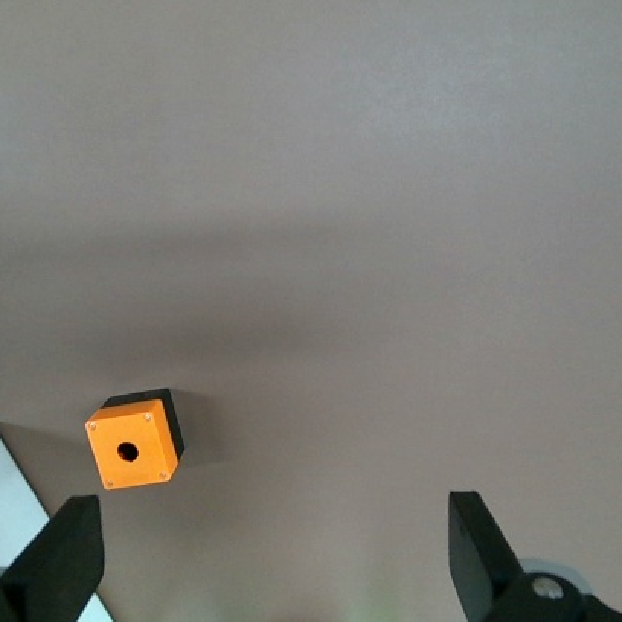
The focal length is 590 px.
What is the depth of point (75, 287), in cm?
62.2
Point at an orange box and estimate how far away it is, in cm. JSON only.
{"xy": [133, 433], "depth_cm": 58.9}
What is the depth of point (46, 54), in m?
0.569
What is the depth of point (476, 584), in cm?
12.5
